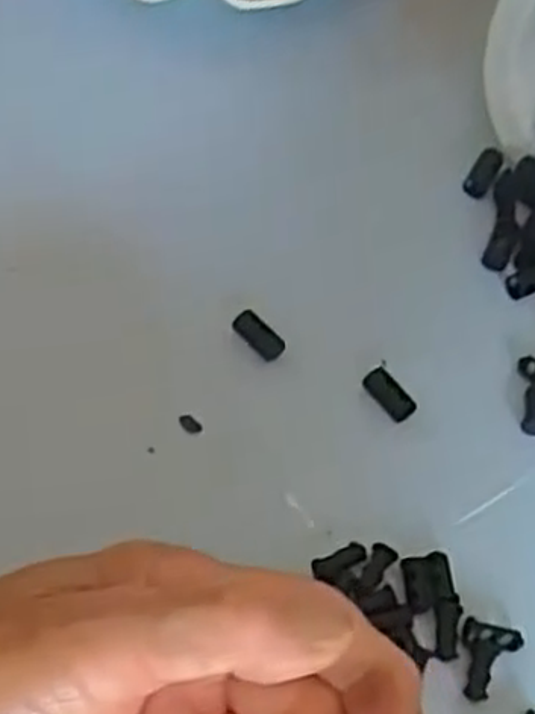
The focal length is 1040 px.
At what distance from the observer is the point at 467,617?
303 mm

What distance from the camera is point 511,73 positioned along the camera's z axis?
1.271 feet

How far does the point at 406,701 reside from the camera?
0.231 meters

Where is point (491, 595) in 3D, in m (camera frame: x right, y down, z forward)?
(0.066, 0.071, 0.312)

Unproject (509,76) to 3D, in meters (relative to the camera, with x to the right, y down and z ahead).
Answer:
(0.082, -0.096, 0.388)

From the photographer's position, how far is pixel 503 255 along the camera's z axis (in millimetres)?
382

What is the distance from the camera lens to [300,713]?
241 mm

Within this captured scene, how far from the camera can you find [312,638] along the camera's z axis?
0.717 ft

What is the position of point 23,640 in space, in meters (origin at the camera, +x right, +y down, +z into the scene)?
(-0.051, 0.059, 0.208)

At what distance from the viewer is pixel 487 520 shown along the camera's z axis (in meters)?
0.328

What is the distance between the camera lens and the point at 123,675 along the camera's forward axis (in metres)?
0.207

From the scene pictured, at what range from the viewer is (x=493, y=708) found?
0.293 meters

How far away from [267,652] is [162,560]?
0.117 ft
